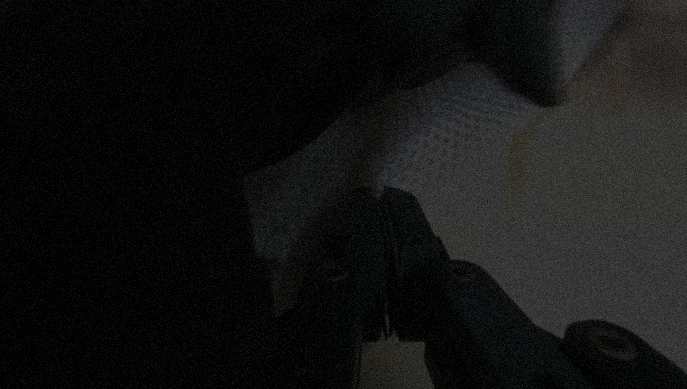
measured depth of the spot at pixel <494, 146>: 12 cm
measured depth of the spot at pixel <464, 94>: 13 cm
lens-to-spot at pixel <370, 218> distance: 9 cm
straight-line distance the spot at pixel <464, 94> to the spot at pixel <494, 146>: 2 cm
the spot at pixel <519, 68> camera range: 13 cm
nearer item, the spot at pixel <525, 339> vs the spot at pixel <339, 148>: the spot at pixel <525, 339>
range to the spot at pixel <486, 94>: 13 cm
